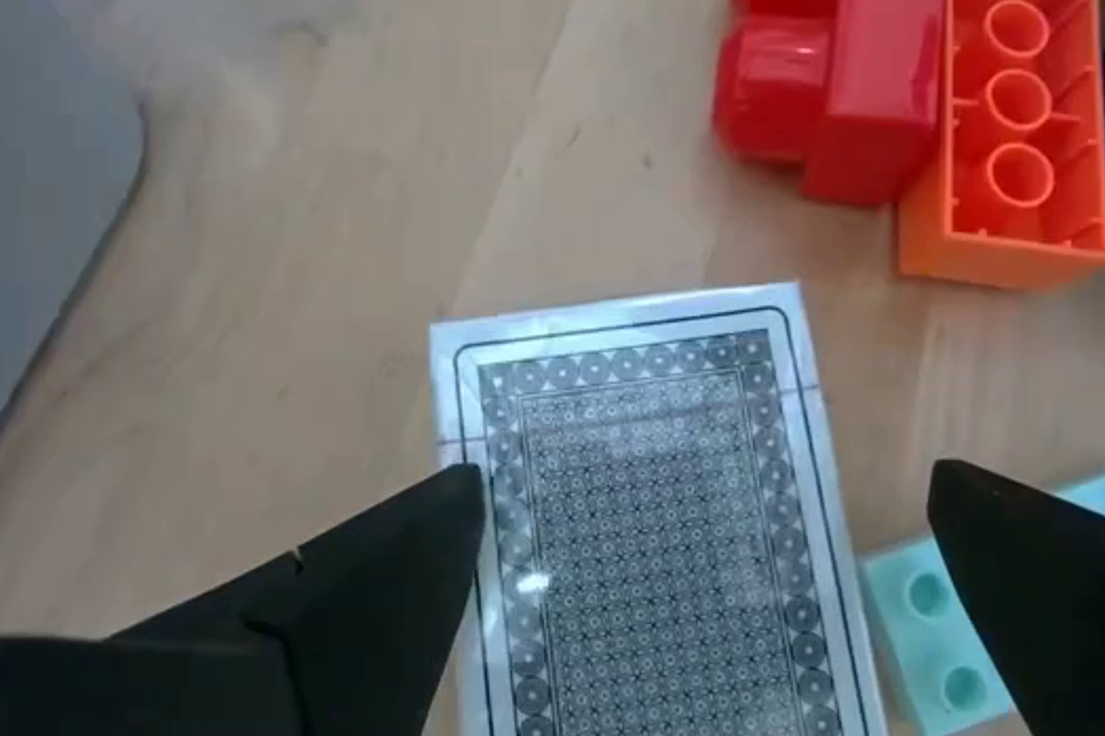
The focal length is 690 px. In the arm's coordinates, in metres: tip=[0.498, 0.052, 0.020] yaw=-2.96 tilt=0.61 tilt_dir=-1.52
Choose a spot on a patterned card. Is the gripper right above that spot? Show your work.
Patterned card: pixel (644, 505)
Going straight down, the gripper lands at: (701, 485)
Offset right in the image ≈ -0.009 m
Offset up in the image ≈ -0.003 m
Image right, in the arm's axes = (cos(yaw), sin(yaw)) = (cos(-2.96), sin(-2.96)) = (-0.984, -0.181)
Image up, in the arm's axes = (-sin(yaw), cos(yaw)) = (0.181, -0.984)
Move = offset right × image right + offset up × image up = -0.009 × (-0.984, -0.181) + (-0.003) × (0.181, -0.984) = (0.008, 0.005) m
Target = tip + move = (0.498, 0.052) + (0.008, 0.005) = (0.506, 0.057) m
Length of the move = √(0.008² + 0.005²) = 0.009 m
Lined up (within 0.02 m)? 0.009 < 0.02, so yes
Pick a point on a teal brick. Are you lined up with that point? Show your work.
Teal brick: pixel (928, 610)
Going straight down, the gripper lands at: (701, 485)
Offset right in the image ≈ 0.038 m
Offset up in the image ≈ -0.020 m
Image right, in the arm's axes = (cos(yaw), sin(yaw)) = (cos(-2.96), sin(-2.96)) = (-0.984, -0.181)
Image up, in the arm's axes = (-sin(yaw), cos(yaw)) = (0.181, -0.984)
Move = offset right × image right + offset up × image up = 0.038 × (-0.984, -0.181) + (-0.020) × (0.181, -0.984) = (-0.041, 0.013) m
Target = tip + move = (0.498, 0.052) + (-0.041, 0.013) = (0.457, 0.065) m
Length of the move = √((-0.041)² + 0.013²) = 0.043 m
Lined up (within 0.02 m)? 0.043 ≥ 0.02, so no
